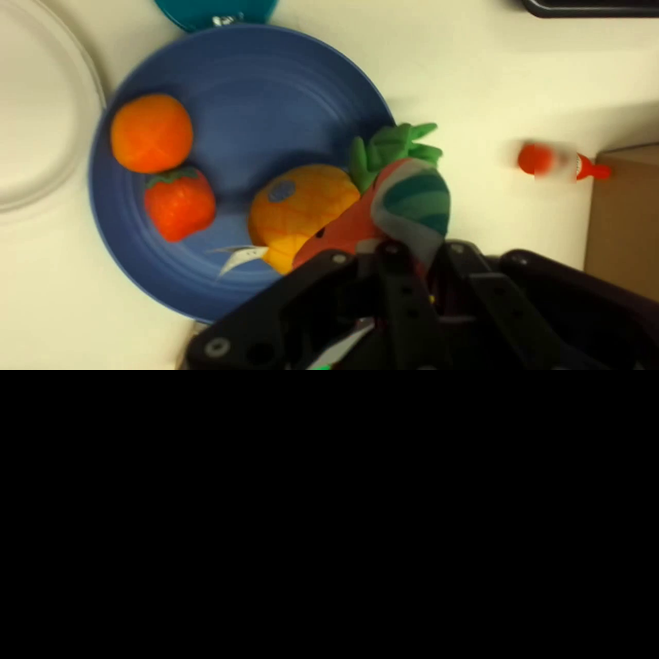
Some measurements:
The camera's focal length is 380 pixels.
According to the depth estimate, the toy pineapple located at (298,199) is 268 mm from the camera.
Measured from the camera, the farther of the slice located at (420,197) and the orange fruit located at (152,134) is the orange fruit.
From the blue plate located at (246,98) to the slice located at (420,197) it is 216 mm.
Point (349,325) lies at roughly 124 mm from the camera.
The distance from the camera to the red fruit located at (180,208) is 281 mm.
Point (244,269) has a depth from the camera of 348 mm.
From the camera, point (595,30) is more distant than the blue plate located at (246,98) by 83 mm.
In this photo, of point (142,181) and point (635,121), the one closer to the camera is point (142,181).
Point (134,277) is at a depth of 305 mm.
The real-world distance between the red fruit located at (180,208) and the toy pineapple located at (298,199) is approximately 90 mm.
